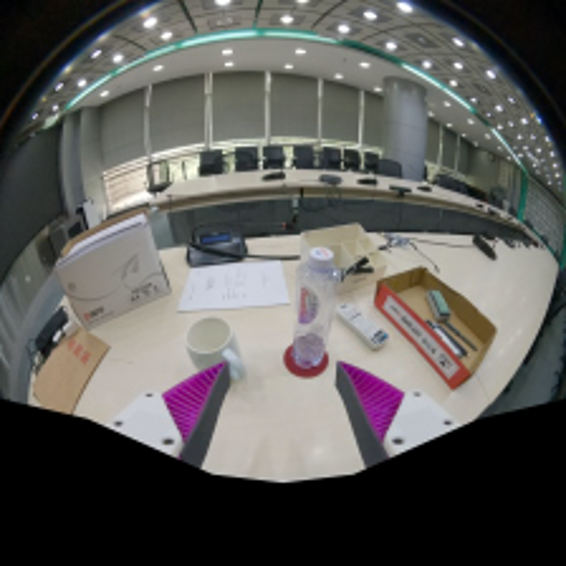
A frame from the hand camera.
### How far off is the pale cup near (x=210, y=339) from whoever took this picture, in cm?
39.7 cm

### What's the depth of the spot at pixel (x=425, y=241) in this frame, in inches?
36.0 in

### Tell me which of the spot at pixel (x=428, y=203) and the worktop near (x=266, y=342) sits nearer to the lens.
the worktop near (x=266, y=342)

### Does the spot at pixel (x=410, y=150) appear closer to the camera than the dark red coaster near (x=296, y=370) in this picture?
no

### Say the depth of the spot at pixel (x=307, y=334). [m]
0.334 m

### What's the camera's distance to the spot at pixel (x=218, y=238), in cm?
74.2 cm

